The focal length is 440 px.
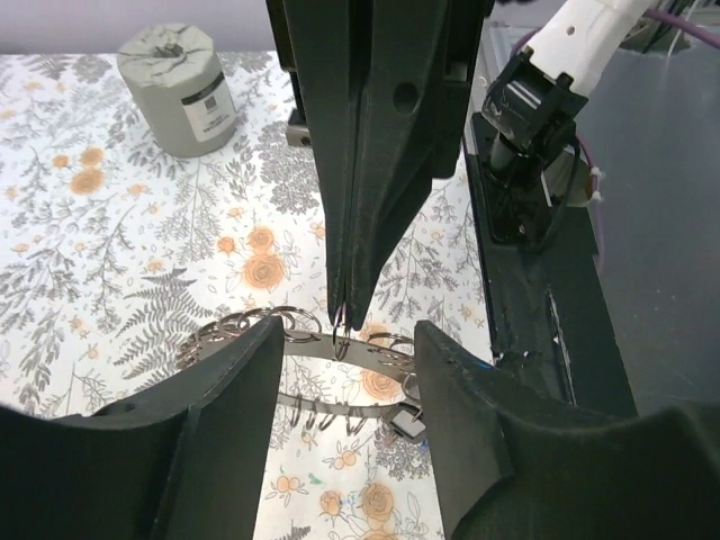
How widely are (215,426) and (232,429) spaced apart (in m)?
0.012

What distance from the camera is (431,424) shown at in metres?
0.116

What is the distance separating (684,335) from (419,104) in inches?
17.70

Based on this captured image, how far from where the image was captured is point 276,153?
0.558 metres

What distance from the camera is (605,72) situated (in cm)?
62.1

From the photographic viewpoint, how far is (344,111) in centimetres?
14.2

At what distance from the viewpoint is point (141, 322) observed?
454 mm

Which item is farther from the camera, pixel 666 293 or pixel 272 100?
pixel 272 100

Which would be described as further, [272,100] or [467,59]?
[272,100]

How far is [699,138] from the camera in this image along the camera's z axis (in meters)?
0.559

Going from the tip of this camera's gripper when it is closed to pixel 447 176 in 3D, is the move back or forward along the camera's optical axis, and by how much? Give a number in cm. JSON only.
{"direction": "forward", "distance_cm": 4.8}

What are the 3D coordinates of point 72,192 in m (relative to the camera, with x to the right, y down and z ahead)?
(-0.341, -0.099, 0.535)

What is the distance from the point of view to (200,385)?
0.285 feet

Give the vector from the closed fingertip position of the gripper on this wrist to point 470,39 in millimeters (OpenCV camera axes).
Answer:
(43, -100, 4)

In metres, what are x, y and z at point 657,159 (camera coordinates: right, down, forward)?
(0.383, -0.144, 0.546)

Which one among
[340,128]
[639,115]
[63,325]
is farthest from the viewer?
[639,115]

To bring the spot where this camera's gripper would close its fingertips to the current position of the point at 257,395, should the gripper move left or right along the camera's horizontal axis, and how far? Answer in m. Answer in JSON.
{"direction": "left", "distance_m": 0.022}

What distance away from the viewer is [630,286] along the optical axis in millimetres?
464

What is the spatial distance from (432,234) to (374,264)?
35.2 cm

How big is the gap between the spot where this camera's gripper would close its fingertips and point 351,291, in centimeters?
1.3

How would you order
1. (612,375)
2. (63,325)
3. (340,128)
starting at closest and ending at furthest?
(340,128), (612,375), (63,325)

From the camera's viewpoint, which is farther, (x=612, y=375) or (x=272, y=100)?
(x=272, y=100)

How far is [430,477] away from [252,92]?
1.734 feet

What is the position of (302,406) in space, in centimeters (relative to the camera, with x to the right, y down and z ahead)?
(-4.6, 12.4, 41.1)

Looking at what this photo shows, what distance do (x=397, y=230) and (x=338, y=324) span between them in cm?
4.4

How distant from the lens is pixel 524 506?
61mm

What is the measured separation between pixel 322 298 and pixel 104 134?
38.3cm
